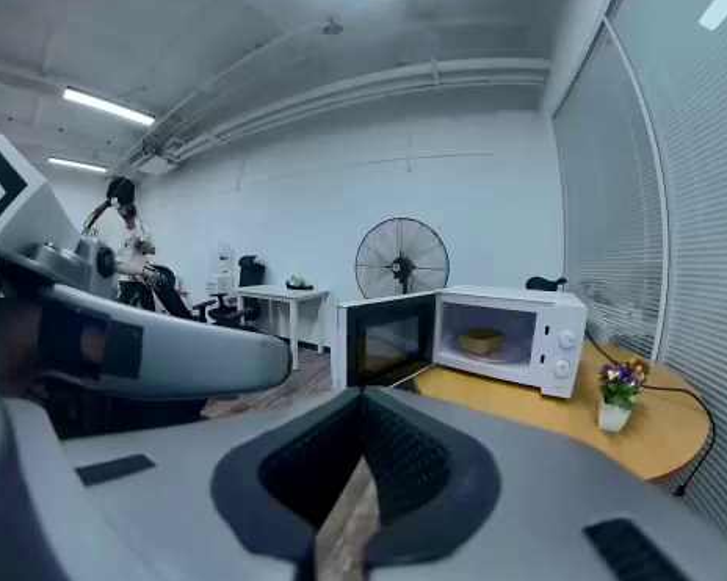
how far away is the spot at (483,75) from the camera in this shot
Answer in m.
Answer: Close to 1.43 m.
Note to self: check how much farther the spot at (162,256) is from the camera than the spot at (520,138). Answer in m.
Answer: My estimate is 2.01 m.
Which lies at a shorter distance from the camera: the spot at (155,165) or the spot at (358,224)?
Answer: The spot at (358,224), it seems.
